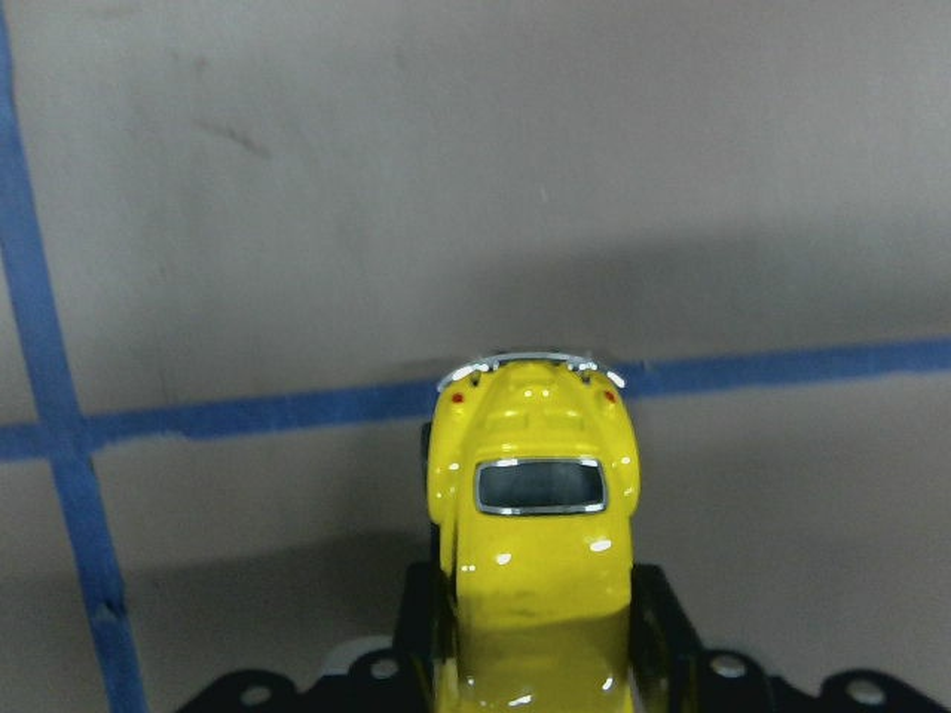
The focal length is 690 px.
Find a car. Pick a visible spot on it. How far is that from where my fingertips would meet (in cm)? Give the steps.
Where the fingertips would meet: at (532, 605), depth ≈ 16.0 cm
Car: at (532, 468), depth ≈ 14.2 cm
Forward = object depth − fingertip depth = 14.2 − 16.0 = -1.8 cm
Right of the fingertips ≈ -0.1 cm
Down from the fingertips ≈ -3.5 cm
Distance = √(forward² + right² + down²) = √((-1.8)² + (-0.1)² + (-3.5)²) = 3.9 cm
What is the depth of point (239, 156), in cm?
16.1
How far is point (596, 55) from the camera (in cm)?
16.1
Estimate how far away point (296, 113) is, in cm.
16.0
